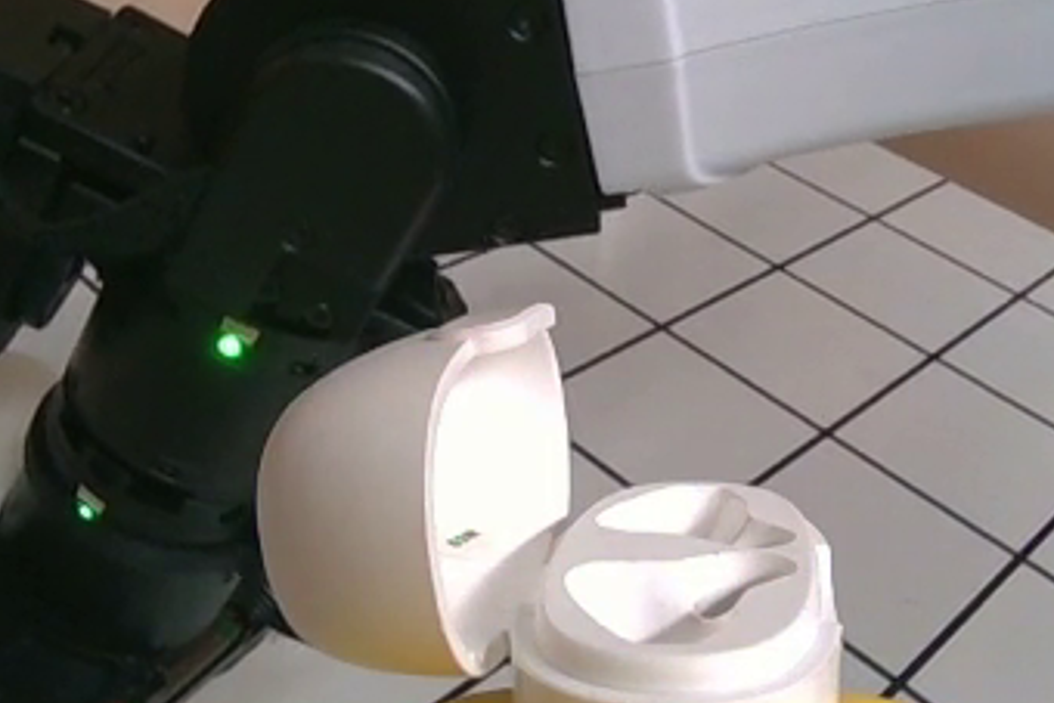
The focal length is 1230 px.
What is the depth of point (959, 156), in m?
0.855
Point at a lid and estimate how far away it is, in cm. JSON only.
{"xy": [420, 475], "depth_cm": 7.0}
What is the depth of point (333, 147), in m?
0.192
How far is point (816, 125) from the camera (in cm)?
20.8
